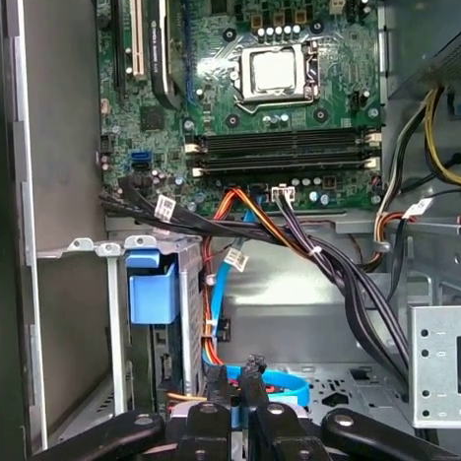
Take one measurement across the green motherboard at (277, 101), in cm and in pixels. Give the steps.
Actual size ~ 24.3 cm
Edges: (101, 101), (379, 101)
Apparent size = 379 - 101 = 278 px
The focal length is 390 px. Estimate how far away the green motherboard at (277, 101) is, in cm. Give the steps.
Depth = focal length * actual size / apparent size = 390 * 24.3 / 278 = 34.1 cm
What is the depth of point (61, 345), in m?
0.274
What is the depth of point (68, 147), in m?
0.294
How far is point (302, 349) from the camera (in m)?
0.360
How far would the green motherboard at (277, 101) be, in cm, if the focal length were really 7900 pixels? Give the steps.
Depth = focal length * actual size / apparent size = 7900 * 24.3 / 278 = 690.5 cm
